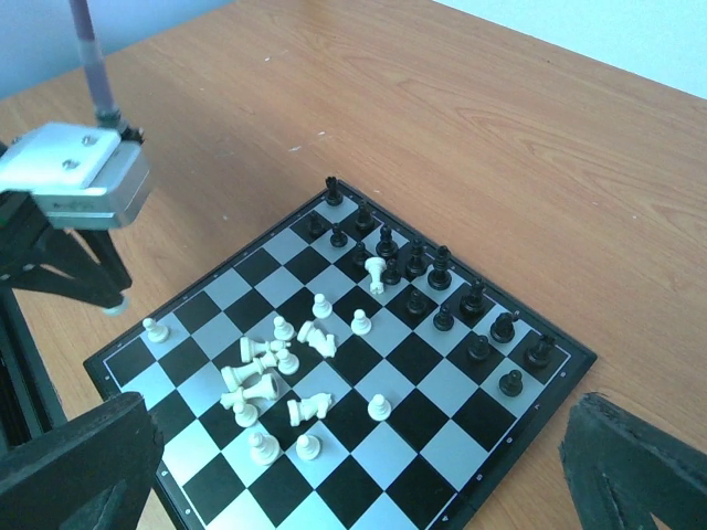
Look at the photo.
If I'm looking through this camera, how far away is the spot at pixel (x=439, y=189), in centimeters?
44.5 centimeters.
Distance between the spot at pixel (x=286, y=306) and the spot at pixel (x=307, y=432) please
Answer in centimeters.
10.5 centimeters.
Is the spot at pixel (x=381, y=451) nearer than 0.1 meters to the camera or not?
No.
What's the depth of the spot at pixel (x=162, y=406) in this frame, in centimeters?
31.7 centimeters.
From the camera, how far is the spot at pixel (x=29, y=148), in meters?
0.204 meters.
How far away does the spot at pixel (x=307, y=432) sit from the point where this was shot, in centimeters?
29.7 centimeters.
